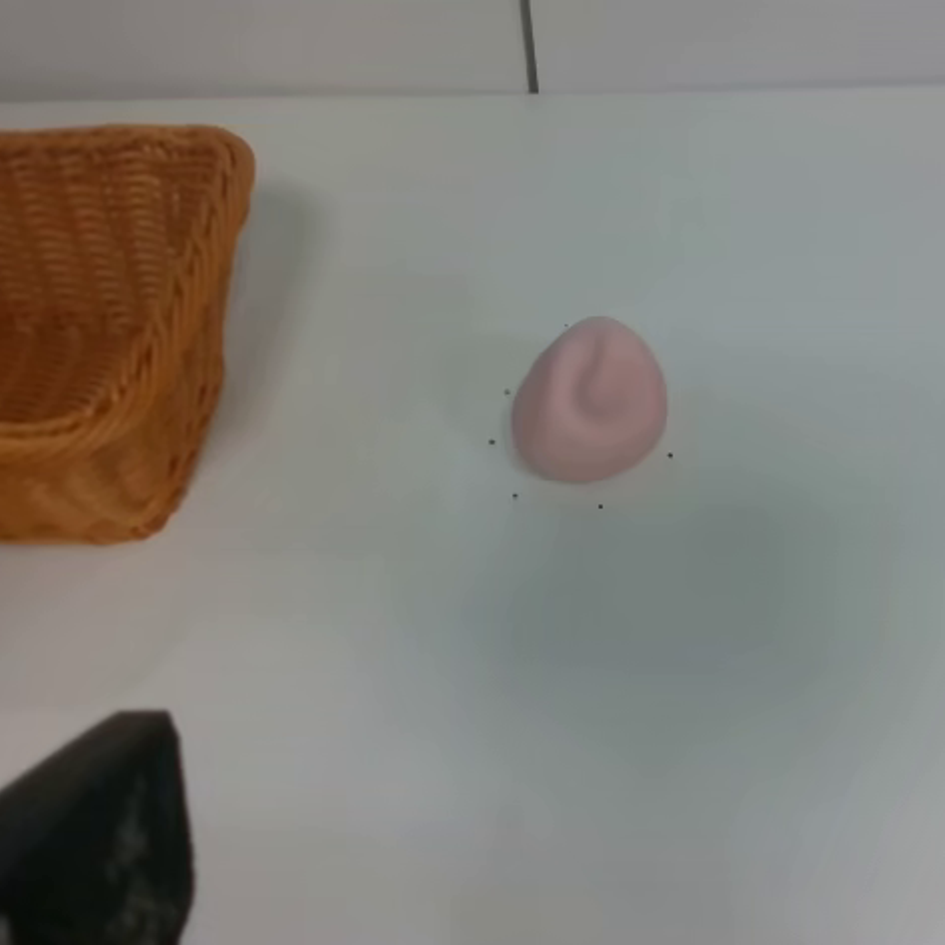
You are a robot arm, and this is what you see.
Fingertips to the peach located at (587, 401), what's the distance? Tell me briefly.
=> 36.5 cm, roughly.
